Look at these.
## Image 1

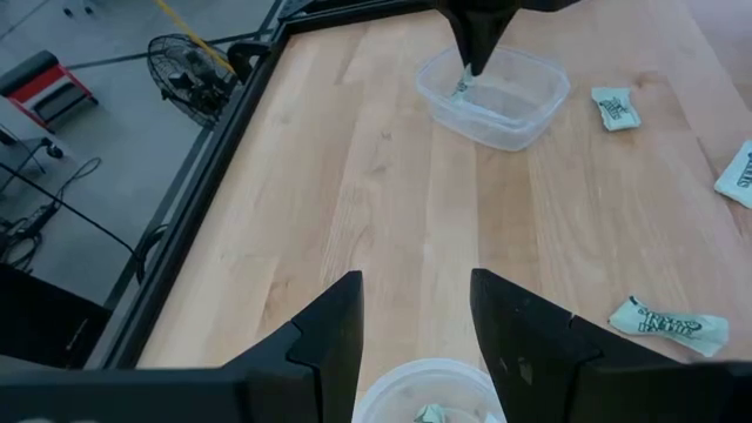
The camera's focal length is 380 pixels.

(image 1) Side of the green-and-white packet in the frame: right.
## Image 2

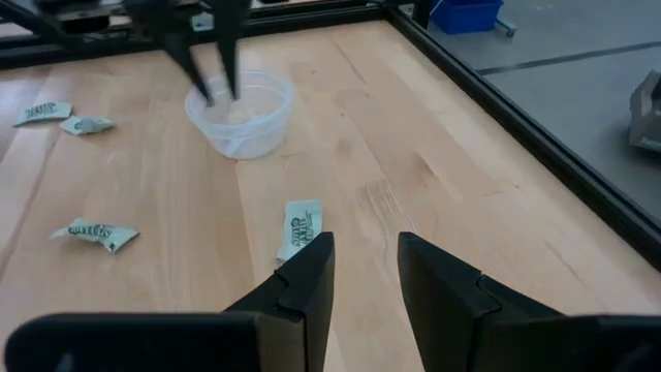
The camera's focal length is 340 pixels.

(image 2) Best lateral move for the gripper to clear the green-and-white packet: right.
